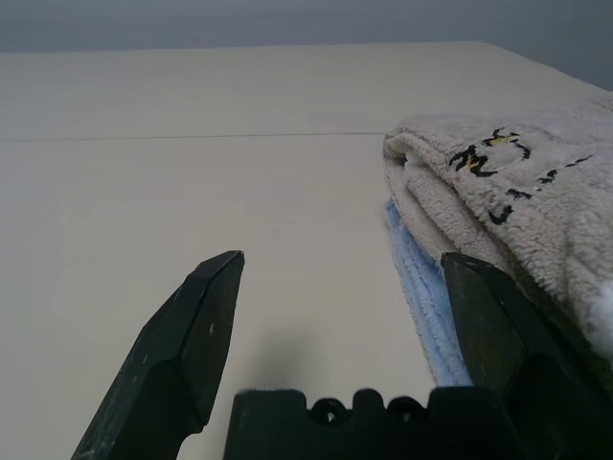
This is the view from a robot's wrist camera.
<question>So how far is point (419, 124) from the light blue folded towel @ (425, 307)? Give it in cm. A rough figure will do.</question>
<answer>About 8 cm apart.</answer>
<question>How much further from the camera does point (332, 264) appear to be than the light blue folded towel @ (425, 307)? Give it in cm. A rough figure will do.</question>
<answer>Around 5 cm, I think.</answer>
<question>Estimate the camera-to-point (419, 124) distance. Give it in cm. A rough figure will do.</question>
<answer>Its depth is about 17 cm.</answer>
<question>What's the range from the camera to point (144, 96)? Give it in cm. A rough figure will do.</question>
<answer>It's 53 cm away.</answer>
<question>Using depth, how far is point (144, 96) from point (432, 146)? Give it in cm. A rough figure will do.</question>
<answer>About 49 cm, straight-line.</answer>
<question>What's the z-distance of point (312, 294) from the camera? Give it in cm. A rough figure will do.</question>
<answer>About 19 cm.</answer>
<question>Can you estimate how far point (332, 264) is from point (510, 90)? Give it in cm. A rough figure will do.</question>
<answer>Estimated: 43 cm.</answer>
